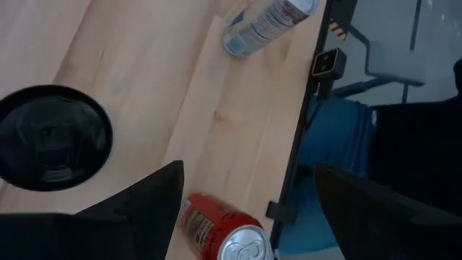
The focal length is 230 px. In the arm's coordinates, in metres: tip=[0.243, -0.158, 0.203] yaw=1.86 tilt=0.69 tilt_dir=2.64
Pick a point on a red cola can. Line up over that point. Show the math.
Red cola can: pixel (224, 232)
Spot straight below the gripper: (156, 164)
Offset right in the picture ≈ 0.035 m
Offset up in the picture ≈ -0.056 m
Picture right, in the arm's axes = (cos(yaw), sin(yaw)) = (cos(1.86), sin(1.86)) = (-0.285, 0.958)
Picture up, in the arm's axes = (-sin(yaw), cos(yaw)) = (-0.958, -0.285)
Move = offset right · picture right + offset up · picture up = 0.035 · (-0.285, 0.958) + (-0.056) · (-0.958, -0.285) = (0.044, 0.049) m
Target = tip + move = (0.243, -0.158) + (0.044, 0.049) = (0.287, -0.109) m
Length of the move = √(0.044² + 0.049²) = 0.066 m
Lined up before the move (within 0.02 m)? 0.066 ≥ 0.02, so no
